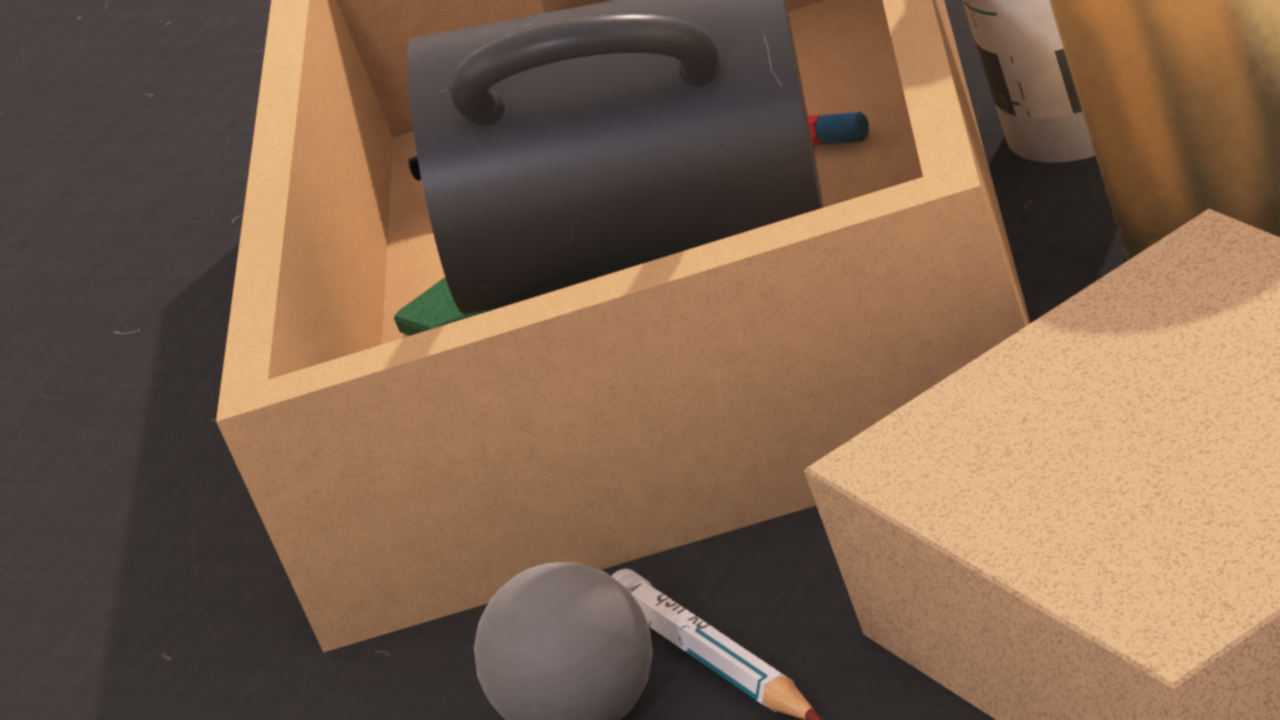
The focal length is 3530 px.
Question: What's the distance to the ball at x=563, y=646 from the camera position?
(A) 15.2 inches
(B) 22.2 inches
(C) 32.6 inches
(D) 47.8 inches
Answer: C

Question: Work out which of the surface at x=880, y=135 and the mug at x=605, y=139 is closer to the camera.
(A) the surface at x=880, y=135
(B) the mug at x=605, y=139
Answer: B

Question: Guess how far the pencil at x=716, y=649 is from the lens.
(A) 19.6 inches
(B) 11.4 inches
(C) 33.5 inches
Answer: C

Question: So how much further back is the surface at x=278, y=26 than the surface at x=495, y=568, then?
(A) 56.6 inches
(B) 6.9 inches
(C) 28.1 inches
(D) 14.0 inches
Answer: B

